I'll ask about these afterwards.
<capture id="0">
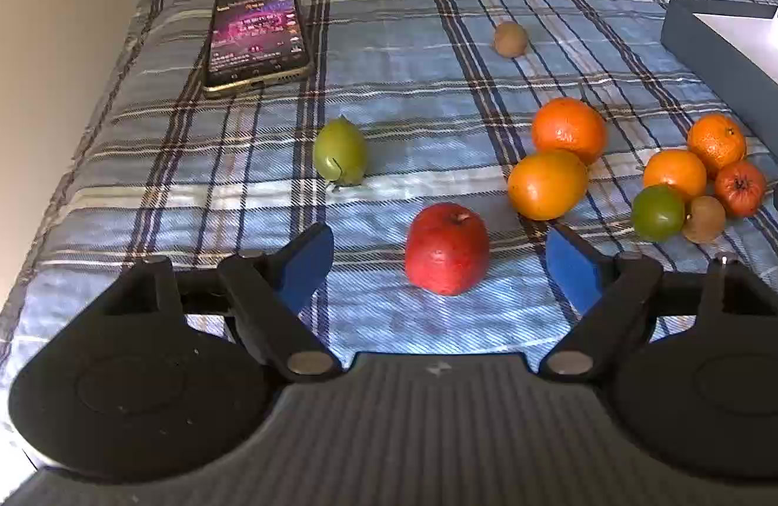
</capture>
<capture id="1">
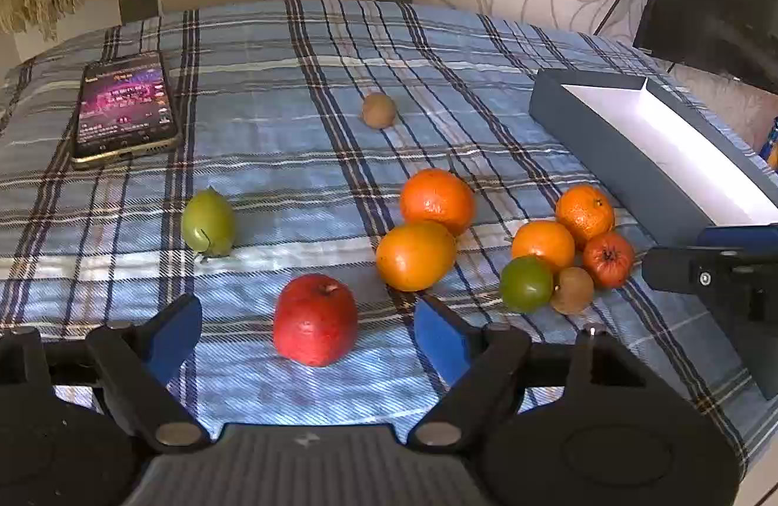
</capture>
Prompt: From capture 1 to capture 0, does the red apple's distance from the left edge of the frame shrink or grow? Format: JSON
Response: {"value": "grow"}

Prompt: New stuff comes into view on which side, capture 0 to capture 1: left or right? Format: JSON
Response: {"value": "right"}

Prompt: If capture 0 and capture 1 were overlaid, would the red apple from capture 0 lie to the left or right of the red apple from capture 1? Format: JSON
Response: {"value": "right"}

